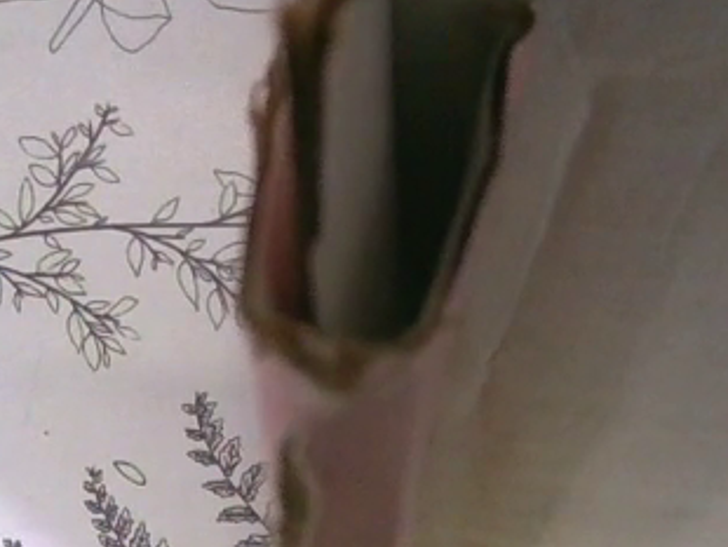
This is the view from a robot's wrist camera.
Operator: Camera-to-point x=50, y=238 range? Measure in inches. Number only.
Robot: 4.8
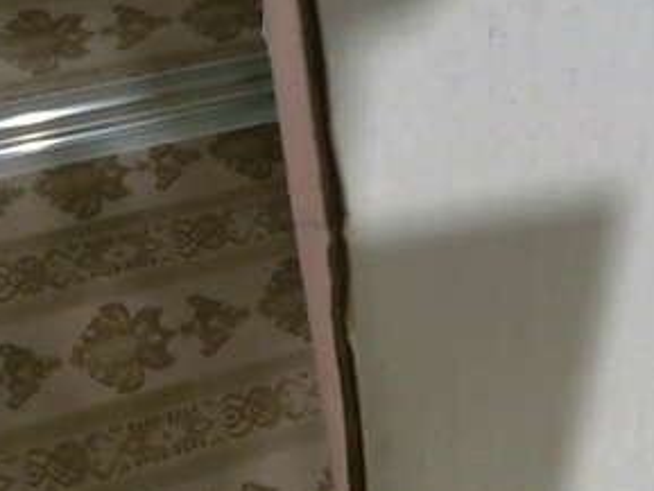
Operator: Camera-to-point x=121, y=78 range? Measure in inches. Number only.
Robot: 26.9
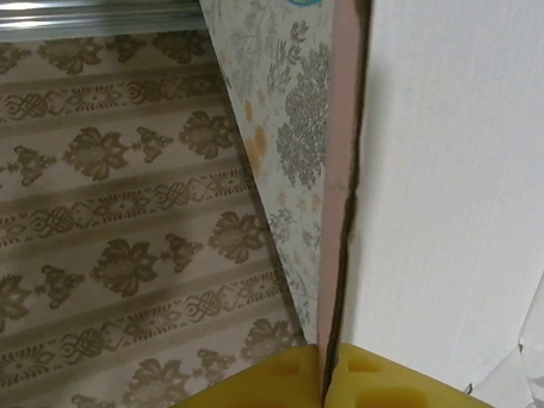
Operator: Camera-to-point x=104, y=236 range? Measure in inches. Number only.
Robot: 22.0
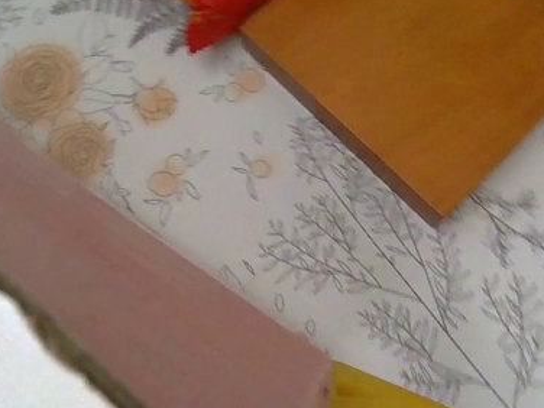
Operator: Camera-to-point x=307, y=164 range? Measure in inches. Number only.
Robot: 9.6
